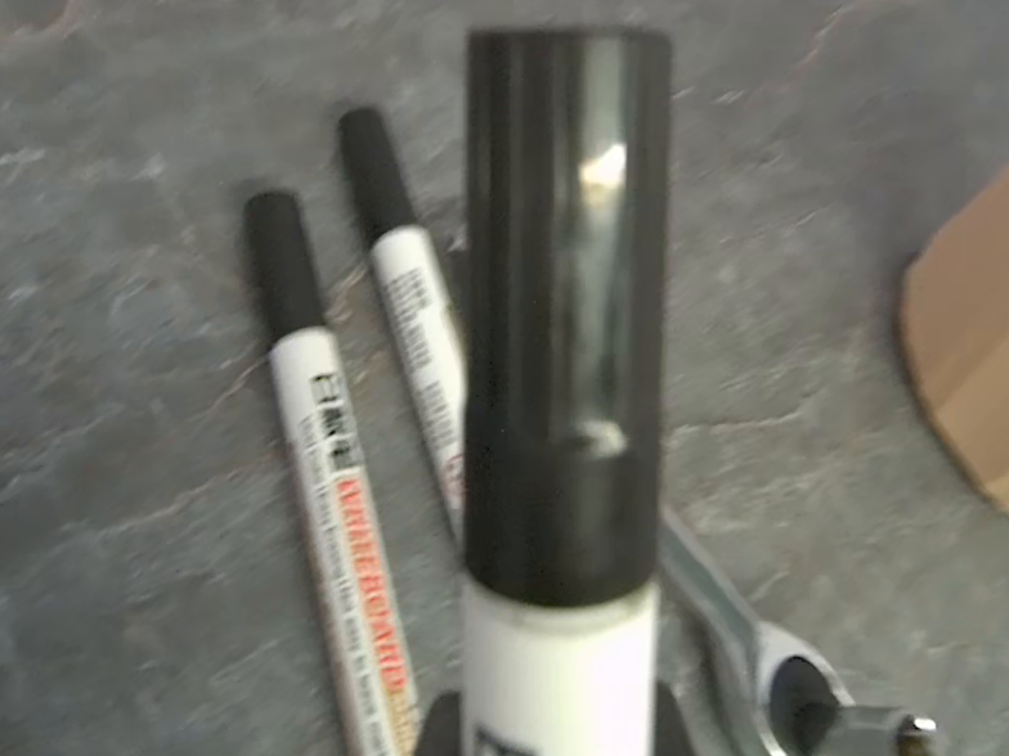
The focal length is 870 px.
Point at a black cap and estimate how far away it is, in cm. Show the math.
Pixel: (277, 237)
Endpoints: (264, 192), (297, 329)
Size in the image = sqrt((297 - 264)^2 + (329 - 192)^2) = 141 px
True size ≈ 3.3 cm
Depth = focal length * true size / size in the image = 870 * 3.3 / 141 = 20.4 cm
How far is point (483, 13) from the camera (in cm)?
27.7
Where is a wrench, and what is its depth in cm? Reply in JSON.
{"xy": [826, 739], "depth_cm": 19.5}
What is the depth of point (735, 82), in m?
0.316
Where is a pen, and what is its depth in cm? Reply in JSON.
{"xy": [337, 509], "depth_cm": 18.0}
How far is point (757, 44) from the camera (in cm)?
33.2
